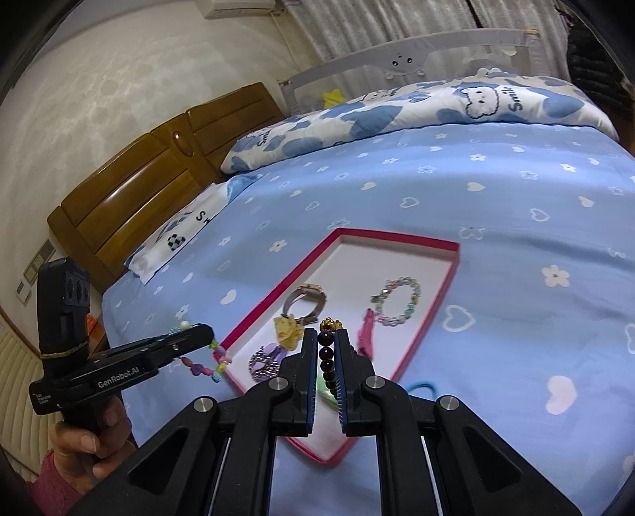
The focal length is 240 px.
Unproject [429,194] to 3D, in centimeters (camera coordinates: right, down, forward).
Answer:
(20.8, -15.1, 42.5)

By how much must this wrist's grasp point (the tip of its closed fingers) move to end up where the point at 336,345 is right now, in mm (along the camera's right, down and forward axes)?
(6, -3, -21)

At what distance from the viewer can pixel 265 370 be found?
0.850ft

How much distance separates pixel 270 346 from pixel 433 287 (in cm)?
21.4

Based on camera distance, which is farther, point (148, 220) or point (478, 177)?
point (148, 220)

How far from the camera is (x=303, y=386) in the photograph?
8.1cm

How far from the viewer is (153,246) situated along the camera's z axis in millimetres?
837

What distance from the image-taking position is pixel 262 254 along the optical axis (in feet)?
1.68

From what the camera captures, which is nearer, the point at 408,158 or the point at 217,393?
the point at 217,393

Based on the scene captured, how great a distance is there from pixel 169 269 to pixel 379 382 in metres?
0.84

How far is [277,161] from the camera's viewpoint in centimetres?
114.1

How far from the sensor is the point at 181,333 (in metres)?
0.18

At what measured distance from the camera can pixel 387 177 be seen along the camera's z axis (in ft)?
1.79

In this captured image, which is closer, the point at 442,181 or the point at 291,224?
the point at 442,181

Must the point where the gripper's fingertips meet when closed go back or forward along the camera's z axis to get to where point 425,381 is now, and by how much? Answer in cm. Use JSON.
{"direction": "forward", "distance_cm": 6.2}

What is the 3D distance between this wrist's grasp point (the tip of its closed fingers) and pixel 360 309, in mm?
174

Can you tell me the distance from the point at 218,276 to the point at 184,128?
1205mm

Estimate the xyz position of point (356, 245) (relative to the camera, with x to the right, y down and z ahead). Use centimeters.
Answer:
(5.8, -4.5, 40.2)

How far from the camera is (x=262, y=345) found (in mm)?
310

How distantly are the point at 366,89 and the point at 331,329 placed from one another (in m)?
1.73

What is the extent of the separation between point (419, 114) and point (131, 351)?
1.04m

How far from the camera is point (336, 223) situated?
0.48 meters

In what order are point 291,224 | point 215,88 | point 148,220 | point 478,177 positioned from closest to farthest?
point 478,177
point 291,224
point 148,220
point 215,88

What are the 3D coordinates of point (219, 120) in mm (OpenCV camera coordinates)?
(-672, -993, 1265)

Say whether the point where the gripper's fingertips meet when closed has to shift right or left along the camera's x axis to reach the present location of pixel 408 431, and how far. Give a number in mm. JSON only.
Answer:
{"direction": "right", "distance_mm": 23}

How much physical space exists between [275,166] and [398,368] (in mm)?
1120

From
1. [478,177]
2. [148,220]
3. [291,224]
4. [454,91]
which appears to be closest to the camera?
[478,177]
